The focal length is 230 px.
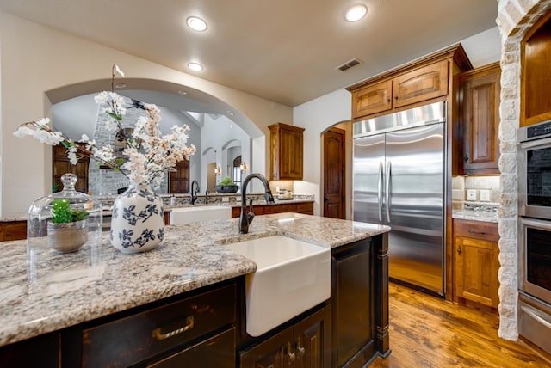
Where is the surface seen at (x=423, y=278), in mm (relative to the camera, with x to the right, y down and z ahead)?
(1639, 1046, 2529)

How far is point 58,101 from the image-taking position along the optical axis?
284 centimetres

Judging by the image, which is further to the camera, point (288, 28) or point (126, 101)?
point (126, 101)

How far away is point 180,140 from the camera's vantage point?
3.59 ft

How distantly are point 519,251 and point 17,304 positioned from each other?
2.77 meters

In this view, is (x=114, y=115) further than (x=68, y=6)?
No

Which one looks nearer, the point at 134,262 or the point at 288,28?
the point at 134,262

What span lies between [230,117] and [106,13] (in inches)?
96.0

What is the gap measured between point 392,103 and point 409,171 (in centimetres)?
87

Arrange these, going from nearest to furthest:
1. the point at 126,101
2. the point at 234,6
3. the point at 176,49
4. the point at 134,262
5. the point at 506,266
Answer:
the point at 134,262
the point at 506,266
the point at 234,6
the point at 176,49
the point at 126,101

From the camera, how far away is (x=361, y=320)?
150cm

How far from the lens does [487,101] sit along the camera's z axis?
2.33 metres

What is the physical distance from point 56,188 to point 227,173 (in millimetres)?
6215

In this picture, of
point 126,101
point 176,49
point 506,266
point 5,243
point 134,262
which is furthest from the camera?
point 126,101

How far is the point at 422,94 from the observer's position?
8.37 ft

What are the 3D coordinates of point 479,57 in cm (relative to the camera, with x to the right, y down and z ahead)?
(230, -143, 256)

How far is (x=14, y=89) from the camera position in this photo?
7.52 ft

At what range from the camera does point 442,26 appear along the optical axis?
240 centimetres

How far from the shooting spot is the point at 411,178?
2600 millimetres

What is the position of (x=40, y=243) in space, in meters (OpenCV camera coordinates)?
(-1.06, 0.27, 1.03)

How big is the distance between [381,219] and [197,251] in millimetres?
2491

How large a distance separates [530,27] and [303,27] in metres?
1.83

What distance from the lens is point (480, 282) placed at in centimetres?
215
